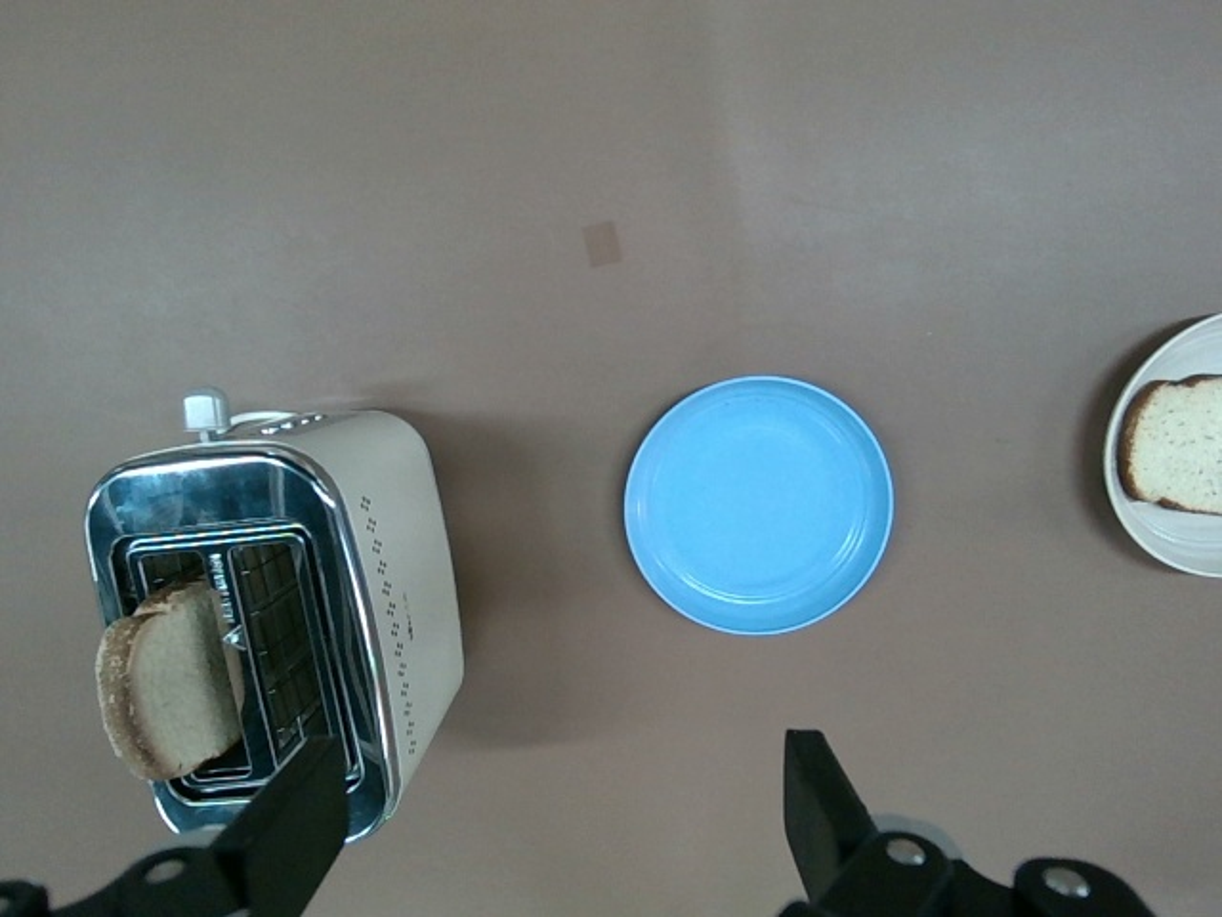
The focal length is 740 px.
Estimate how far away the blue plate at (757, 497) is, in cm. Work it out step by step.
Physical size: about 20.0 cm
Edges: (625, 505), (892, 505)
Size in pixels = 892 - 625 = 267 px
Distance = focal length * physical size / size in pixels = 740 * 20.0 / 267 = 55.4 cm
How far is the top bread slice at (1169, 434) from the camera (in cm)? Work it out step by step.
Physical size: about 9.4 cm
Edges: (1169, 381), (1169, 507)
Size in pixels = 507 - 381 = 126 px
Distance = focal length * physical size / size in pixels = 740 * 9.4 / 126 = 55.2 cm
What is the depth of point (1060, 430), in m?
0.556
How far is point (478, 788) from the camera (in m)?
0.632
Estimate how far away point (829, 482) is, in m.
0.559
